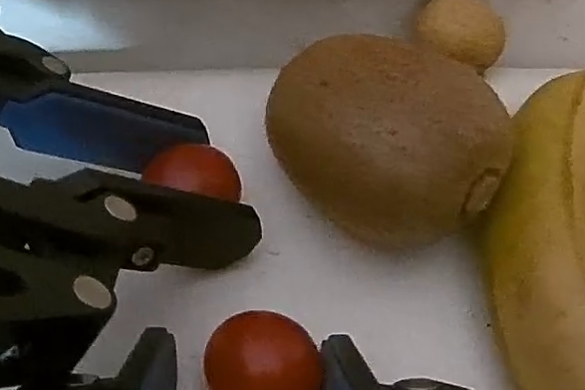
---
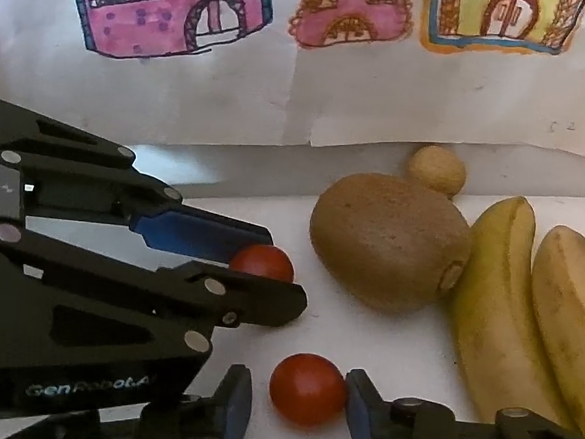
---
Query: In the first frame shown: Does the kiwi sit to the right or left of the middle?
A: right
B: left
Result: A
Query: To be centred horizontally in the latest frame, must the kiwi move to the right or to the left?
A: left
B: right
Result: A
